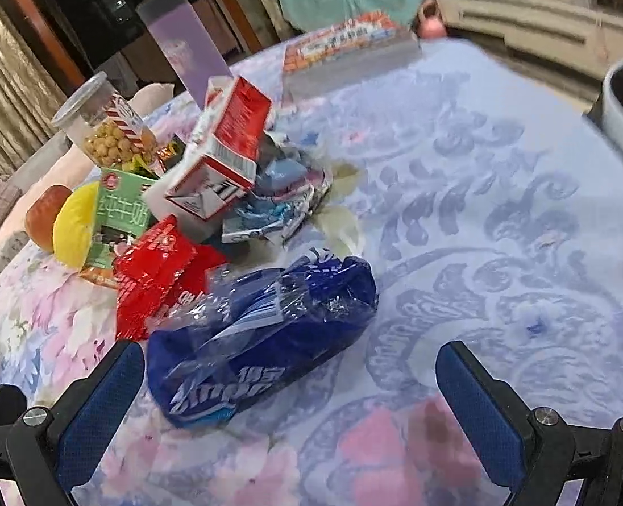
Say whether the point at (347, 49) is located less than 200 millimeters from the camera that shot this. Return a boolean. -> False
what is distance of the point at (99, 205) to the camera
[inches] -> 8.7 inches
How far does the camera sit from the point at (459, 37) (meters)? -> 1.409 meters
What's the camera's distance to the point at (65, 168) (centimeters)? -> 144.5 centimeters
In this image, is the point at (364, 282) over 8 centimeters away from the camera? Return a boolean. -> True
